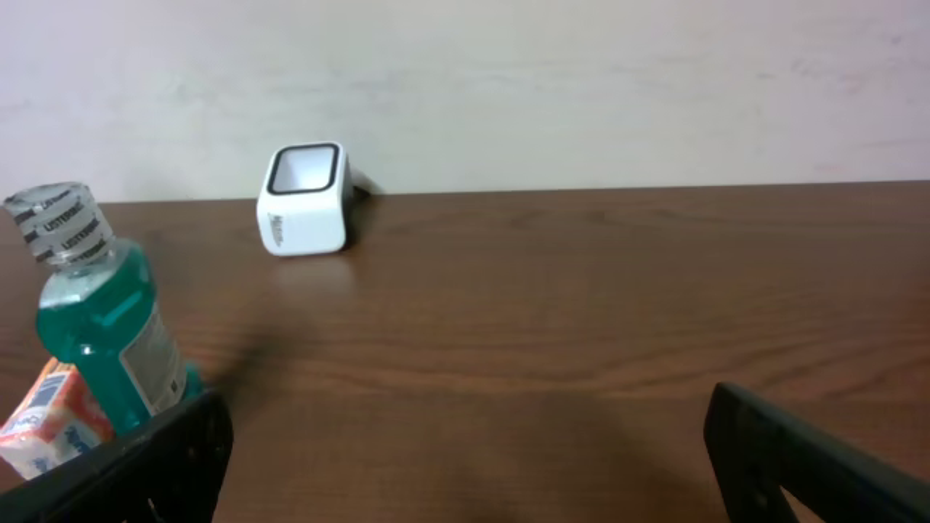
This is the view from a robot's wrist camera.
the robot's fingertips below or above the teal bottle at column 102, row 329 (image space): below
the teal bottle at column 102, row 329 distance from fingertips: 0.249 m
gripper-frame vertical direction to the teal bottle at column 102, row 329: down
